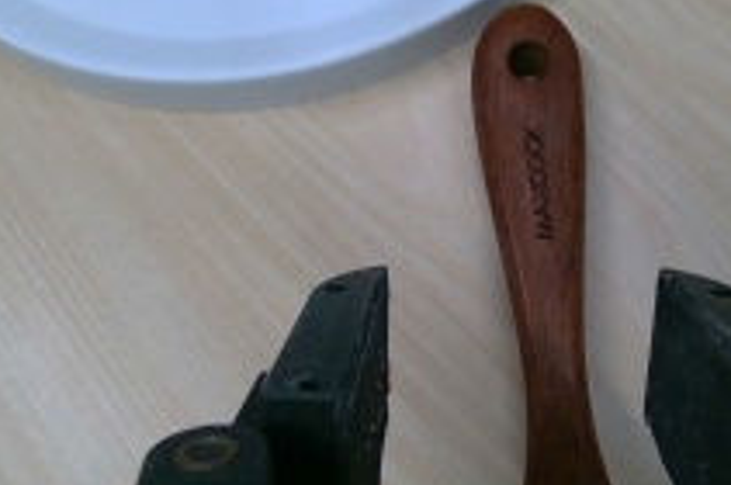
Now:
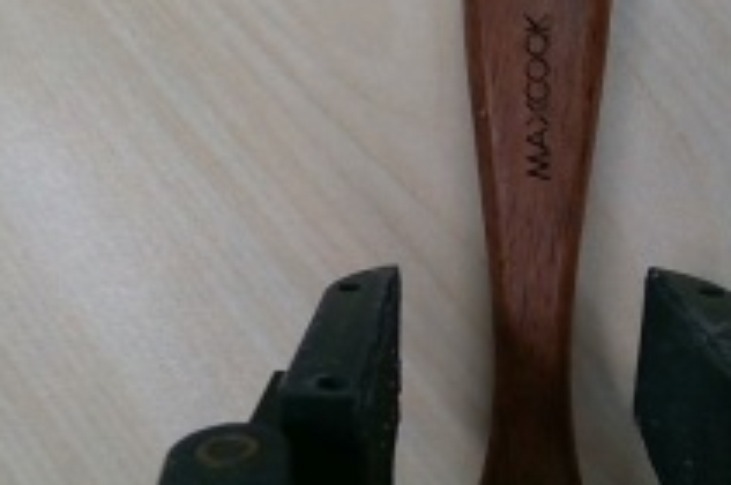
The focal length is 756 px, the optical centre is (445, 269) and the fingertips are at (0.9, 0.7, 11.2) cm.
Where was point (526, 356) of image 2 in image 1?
[548, 375]
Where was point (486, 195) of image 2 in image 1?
[506, 258]
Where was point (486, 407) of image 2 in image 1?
[522, 436]
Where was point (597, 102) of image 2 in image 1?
[583, 187]
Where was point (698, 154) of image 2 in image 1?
[668, 224]
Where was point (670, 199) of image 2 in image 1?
[651, 259]
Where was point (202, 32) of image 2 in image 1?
[277, 167]
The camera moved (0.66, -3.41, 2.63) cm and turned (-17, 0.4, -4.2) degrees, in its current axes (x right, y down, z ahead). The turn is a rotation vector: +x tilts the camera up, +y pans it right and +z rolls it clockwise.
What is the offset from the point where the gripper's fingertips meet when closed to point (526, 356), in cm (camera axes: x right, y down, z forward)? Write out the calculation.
Same point in image 1: (548, 375)
Lens distortion: small
With the camera's turn undone = (548, 375) rotated by (17, -0.4, 4.2) degrees = (543, 156)
Parallax in y = 156 - 356 = -200 px
Pixels from centre = 156 - 269 = -113 px
Depth = (focal length * move down - pixels from centre * move ahead) / parallax = (756 * (-3.41) - (-113) * 2.63) / (-200) = (-2577.96 - (-297.19)) / (-200) = -2280.77 / (-200) = 11.4 cm
Right of the camera = (x - centre x) * depth / focal length = (526 - 445) * 11.4 / 756 = 1.2 cm
Down from the camera = (y - centre y) * depth / focal length = (356 - 269) * 11.4 / 756 = 1.3 cm
From the fingertips = (right, down, depth) - fingertips = (1.2, 1.3, 11.4) - (0.9, 0.7, 11.2) = (0.3, 0.6, 0.2) cm
Between the fingers? yes
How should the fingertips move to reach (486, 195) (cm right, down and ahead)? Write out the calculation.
Same point in image 1: (506, 258)
Lens distortion: small
With the camera's turn undone = (506, 258) rotated by (17, -0.4, 4.2) degrees = (513, 31)
Parallax in y = 31 - 195 = -164 px
Pixels from centre = 31 - 269 = -238 px
Depth = (focal length * move down - pixels from centre * move ahead) / parallax = (756 * (-3.41) - (-238) * 2.63) / (-164) = (-2577.96 - (-625.94)) / (-164) = -1952.02 / (-164) = 11.9 cm
Right of the camera = (x - centre x) * depth / focal length = (486 - 445) * 11.9 / 756 = 0.6 cm
Down from the camera = (y - centre y) * depth / focal length = (195 - 269) * 11.9 / 756 = -1.2 cm
From the fingertips = (right, down, depth) - fingertips = (0.6, -1.2, 11.9) - (0.9, 0.7, 11.2) = (-0.3, -1.9, 0.7) cm
Between the fingers? maybe
